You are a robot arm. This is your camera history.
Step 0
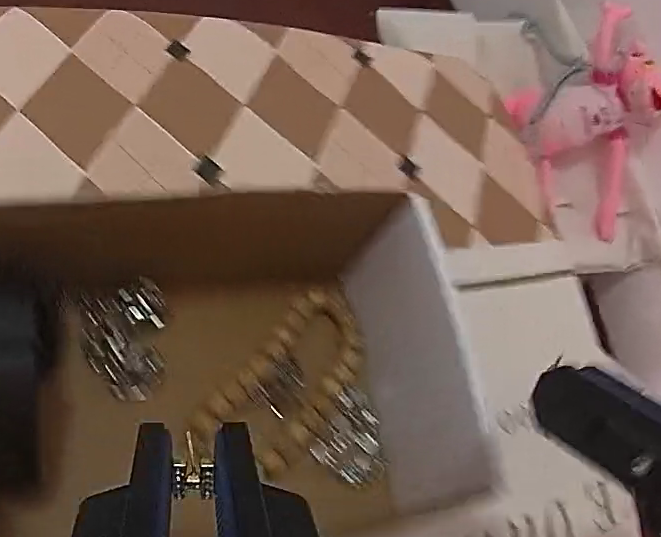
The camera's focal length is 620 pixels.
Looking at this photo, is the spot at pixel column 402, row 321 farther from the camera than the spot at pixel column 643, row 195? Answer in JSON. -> {"result": false}
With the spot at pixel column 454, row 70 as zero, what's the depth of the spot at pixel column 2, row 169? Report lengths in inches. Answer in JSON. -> {"result_in": -6.9}
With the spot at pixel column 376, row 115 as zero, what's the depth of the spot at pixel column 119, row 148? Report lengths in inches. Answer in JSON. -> {"result_in": -3.3}
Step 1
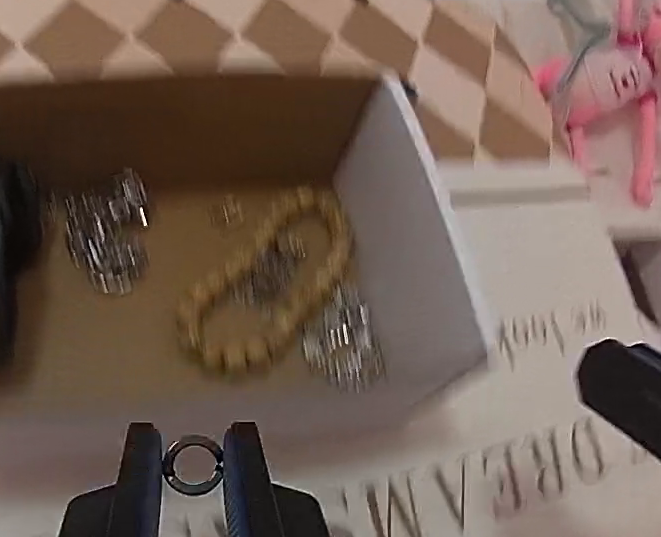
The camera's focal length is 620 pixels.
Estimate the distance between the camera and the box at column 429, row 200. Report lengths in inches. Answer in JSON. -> {"result_in": 8.6}
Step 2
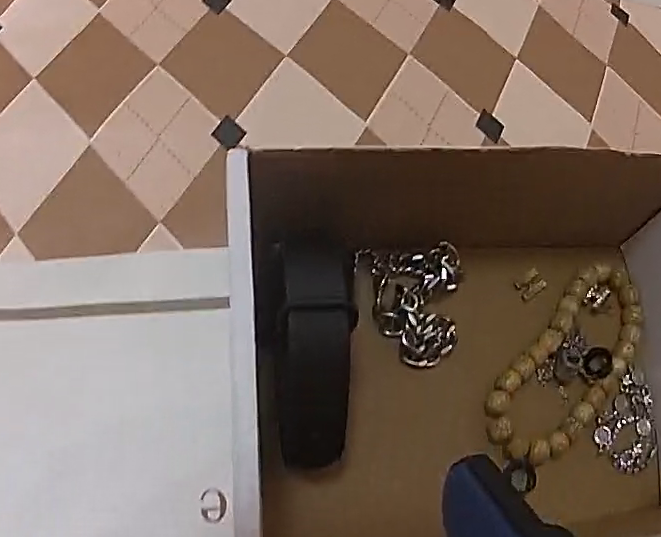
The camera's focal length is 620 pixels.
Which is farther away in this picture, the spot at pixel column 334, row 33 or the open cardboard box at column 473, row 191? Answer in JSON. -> {"result": "spot at pixel column 334, row 33"}
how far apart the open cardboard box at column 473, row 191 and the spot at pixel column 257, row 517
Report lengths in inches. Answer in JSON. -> {"result_in": 5.1}
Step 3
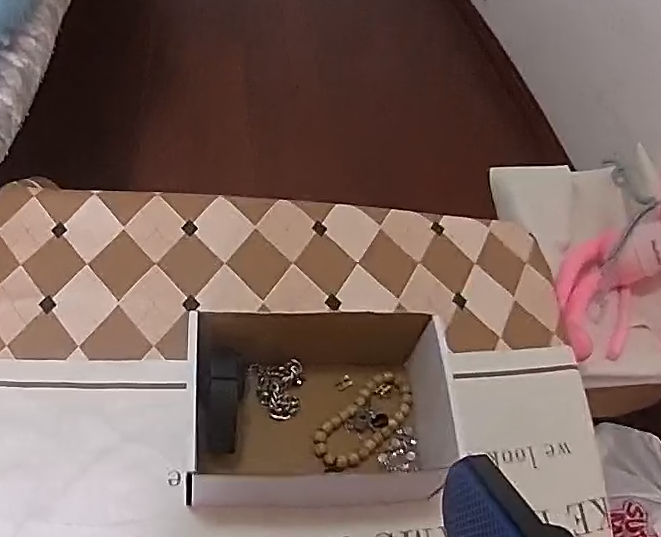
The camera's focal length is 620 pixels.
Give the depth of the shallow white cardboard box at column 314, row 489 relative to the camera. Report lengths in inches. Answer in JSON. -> {"result_in": 15.2}
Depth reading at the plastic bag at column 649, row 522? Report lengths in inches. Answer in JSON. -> {"result_in": 29.7}
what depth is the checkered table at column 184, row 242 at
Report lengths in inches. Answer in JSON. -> {"result_in": 21.6}
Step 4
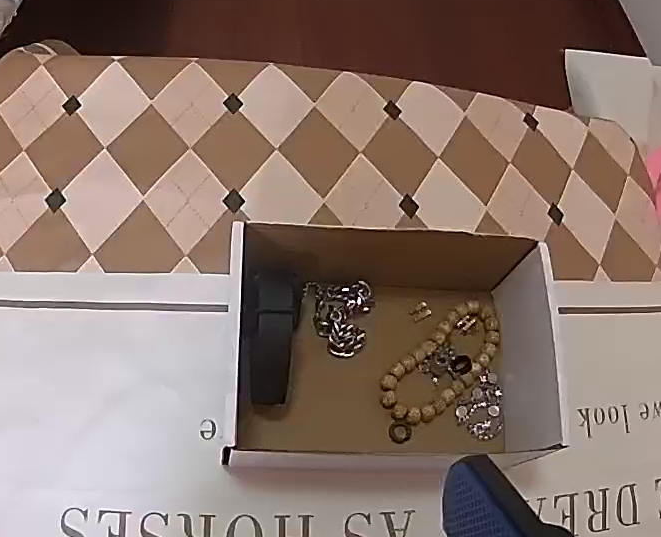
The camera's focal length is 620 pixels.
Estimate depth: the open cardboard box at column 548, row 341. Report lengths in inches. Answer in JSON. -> {"result_in": 13.2}
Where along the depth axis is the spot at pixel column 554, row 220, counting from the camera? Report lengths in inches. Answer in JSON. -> {"result_in": 17.9}
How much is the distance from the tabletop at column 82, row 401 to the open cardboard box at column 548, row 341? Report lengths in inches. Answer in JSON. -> {"result_in": 10.8}
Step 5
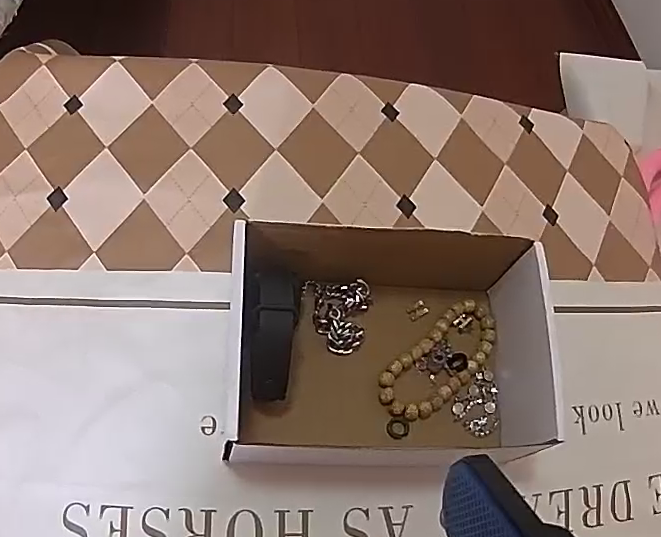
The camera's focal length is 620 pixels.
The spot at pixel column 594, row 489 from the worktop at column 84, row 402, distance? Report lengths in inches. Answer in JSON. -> {"result_in": 13.5}
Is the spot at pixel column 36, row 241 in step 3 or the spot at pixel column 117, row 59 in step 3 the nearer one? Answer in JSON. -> {"result": "spot at pixel column 36, row 241 in step 3"}
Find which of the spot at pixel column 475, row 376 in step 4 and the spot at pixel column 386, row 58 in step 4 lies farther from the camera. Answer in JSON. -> {"result": "spot at pixel column 386, row 58 in step 4"}
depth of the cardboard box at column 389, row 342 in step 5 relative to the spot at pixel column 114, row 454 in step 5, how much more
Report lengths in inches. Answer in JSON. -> {"result_in": 2.4}
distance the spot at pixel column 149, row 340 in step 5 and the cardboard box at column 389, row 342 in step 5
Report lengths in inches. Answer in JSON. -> {"result_in": 6.0}
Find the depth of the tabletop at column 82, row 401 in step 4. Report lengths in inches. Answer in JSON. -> {"result_in": 13.3}
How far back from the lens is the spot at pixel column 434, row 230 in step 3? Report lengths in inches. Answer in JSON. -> {"result_in": 24.4}
